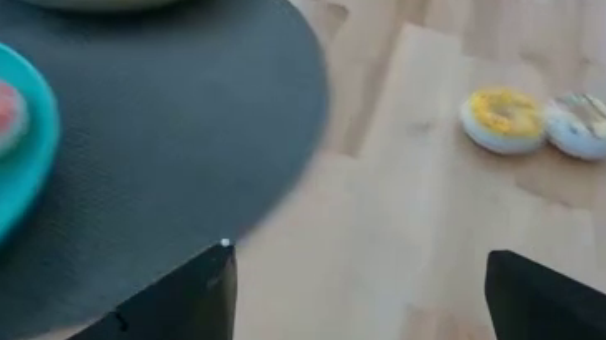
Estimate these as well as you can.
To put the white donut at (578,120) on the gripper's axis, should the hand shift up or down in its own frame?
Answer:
For pointing at the white donut at (578,120), the required vertical shift in gripper coordinates is down.
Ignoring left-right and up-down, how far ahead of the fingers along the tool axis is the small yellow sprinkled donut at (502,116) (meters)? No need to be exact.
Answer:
0.21 m more.
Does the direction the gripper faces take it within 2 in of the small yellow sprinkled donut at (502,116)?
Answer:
No
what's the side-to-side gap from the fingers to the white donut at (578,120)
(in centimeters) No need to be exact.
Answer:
For the white donut at (578,120): 14 cm to the right.
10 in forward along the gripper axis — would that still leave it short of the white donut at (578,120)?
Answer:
No
